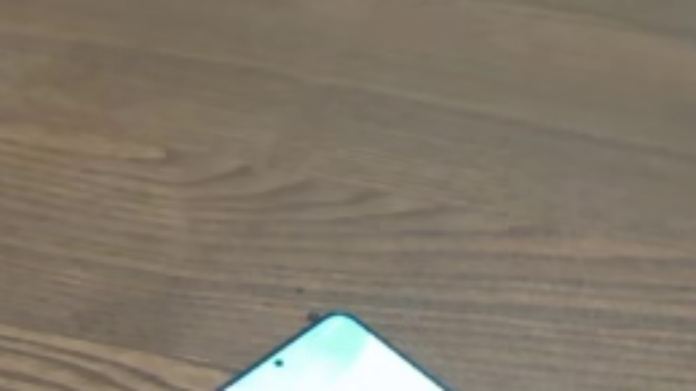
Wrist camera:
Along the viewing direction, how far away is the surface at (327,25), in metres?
0.537 metres
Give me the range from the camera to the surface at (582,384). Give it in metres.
0.333 metres
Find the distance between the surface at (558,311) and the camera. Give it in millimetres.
363 millimetres
